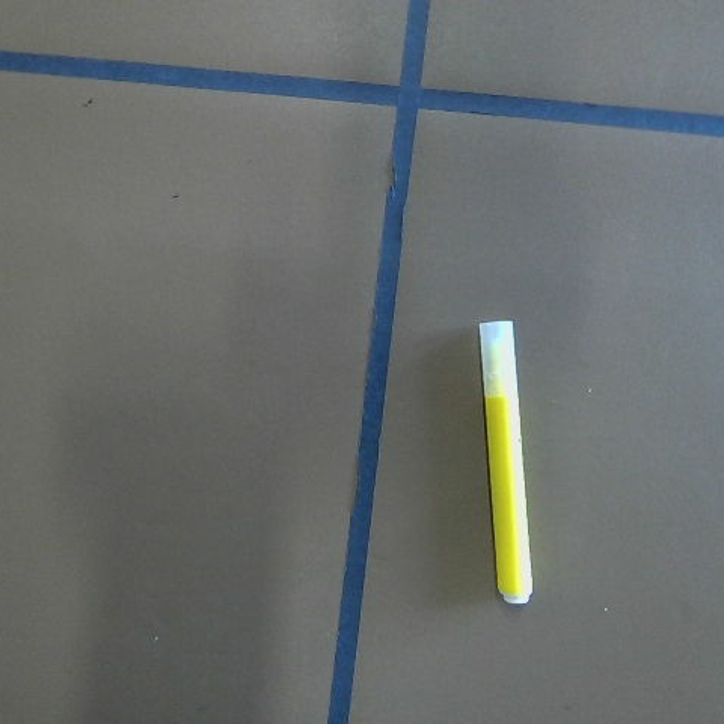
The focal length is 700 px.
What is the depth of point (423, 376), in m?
0.342
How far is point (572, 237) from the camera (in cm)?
33.9
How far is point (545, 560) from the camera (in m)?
0.337
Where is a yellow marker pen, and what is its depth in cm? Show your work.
Position in the image: (500, 380)
Edges: (495, 321), (516, 604)
Size in the image = √((516 - 495)² + (604 - 321)²) = 284 px
Actual size ≈ 13.5 cm
Distance = focal length × actual size / size in the image = 700 × 13.5 / 284 = 33.3 cm
